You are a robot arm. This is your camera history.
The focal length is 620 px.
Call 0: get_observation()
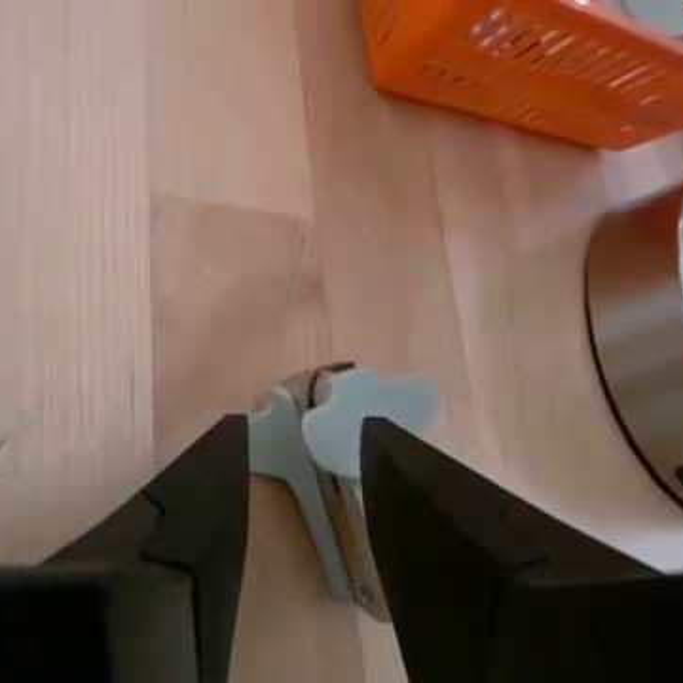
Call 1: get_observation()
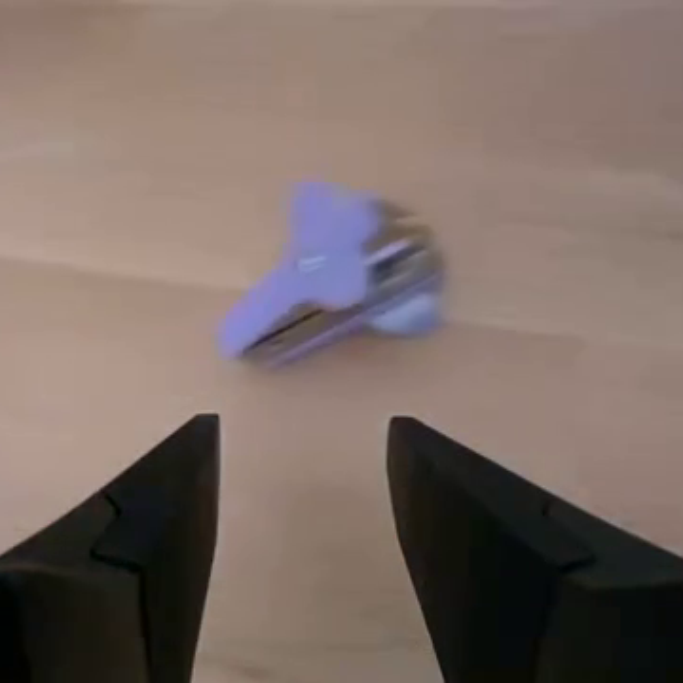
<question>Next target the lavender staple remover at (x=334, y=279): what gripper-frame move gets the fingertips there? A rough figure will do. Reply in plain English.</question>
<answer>Estimate: 1 centimetre right, 2 centimetres up and 4 centimetres forward.</answer>
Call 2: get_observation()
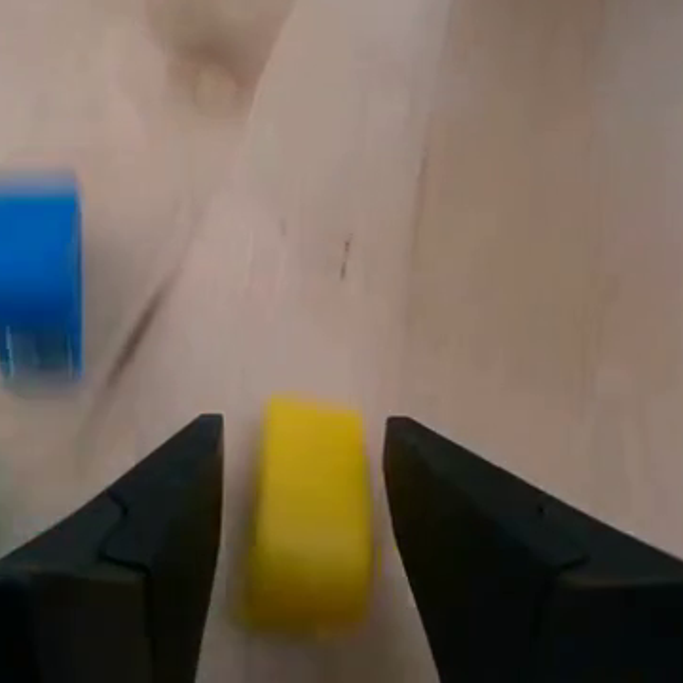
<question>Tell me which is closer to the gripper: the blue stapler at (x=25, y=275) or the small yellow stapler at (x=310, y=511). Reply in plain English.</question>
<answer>The small yellow stapler is the closer one.</answer>
